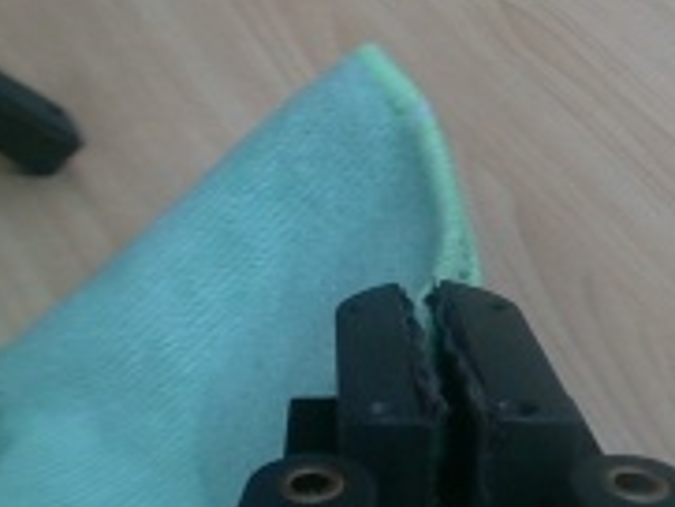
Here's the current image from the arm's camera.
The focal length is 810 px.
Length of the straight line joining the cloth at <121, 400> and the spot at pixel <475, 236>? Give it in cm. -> 11 centimeters
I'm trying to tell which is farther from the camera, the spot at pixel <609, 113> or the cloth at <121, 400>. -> the spot at pixel <609, 113>
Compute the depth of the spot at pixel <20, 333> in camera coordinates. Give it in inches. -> 9 inches
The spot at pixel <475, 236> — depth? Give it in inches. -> 9 inches
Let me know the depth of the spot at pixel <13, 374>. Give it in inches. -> 8 inches
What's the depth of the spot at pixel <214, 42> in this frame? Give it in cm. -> 28 centimeters
